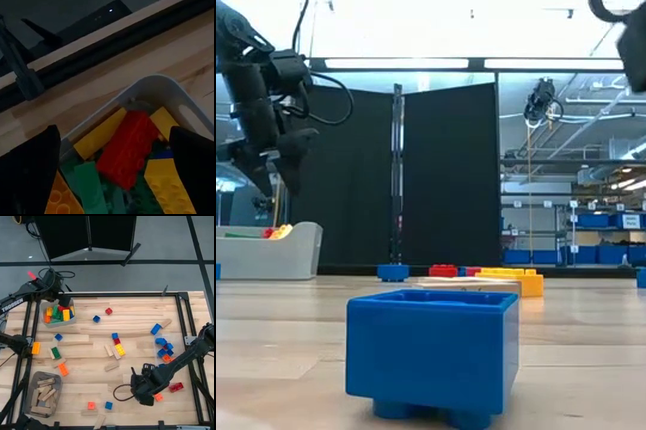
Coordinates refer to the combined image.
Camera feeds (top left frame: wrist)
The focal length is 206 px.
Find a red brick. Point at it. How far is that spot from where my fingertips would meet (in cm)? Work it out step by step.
Where the fingertips would meet: at (118, 137), depth ≈ 11.0 cm
Red brick: at (129, 148), depth ≈ 17.3 cm
Forward = object depth − fingertip depth = 17.3 − 11.0 = 6.3 cm
Right of the fingertips ≈ 1.5 cm
Down from the fingertips ≈ 2.0 cm
Distance = √(forward² + right² + down²) = √(6.3² + 1.5² + 2.0²) = 6.8 cm
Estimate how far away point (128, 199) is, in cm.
20.3
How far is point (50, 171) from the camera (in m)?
0.09
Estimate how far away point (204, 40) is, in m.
0.25
